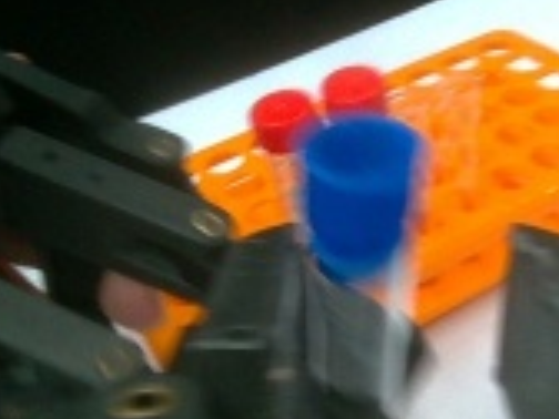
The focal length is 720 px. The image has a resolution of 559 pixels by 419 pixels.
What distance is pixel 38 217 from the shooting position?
145 mm

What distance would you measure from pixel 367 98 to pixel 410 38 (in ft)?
0.97

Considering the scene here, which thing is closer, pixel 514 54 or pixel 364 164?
pixel 364 164

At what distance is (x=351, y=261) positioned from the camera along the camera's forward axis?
0.09 metres

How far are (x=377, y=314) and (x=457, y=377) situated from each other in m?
0.20

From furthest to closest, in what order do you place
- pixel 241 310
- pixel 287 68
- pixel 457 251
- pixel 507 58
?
pixel 287 68 → pixel 507 58 → pixel 457 251 → pixel 241 310

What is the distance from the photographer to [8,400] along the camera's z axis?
0.376ft

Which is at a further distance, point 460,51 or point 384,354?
point 460,51

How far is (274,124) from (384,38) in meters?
0.31

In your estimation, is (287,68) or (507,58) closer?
(507,58)

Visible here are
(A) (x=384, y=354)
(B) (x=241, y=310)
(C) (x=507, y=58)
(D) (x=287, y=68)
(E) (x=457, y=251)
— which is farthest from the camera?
(D) (x=287, y=68)

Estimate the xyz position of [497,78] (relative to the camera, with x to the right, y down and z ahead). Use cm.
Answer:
(10.9, -6.5, 35.7)

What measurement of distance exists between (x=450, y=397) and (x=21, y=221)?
184 mm

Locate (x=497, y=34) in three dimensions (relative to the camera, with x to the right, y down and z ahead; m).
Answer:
(0.117, -0.093, 0.385)

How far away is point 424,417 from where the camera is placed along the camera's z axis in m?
0.27

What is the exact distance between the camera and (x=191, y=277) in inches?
5.57

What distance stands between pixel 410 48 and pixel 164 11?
587 millimetres

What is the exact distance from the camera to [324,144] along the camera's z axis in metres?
0.09

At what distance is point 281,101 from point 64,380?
0.424 ft

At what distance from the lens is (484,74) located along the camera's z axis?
0.36m

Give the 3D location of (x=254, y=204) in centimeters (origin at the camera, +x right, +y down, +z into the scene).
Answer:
(-1.0, -0.2, 31.1)

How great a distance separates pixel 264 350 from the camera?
73mm

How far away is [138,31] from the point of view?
986 mm
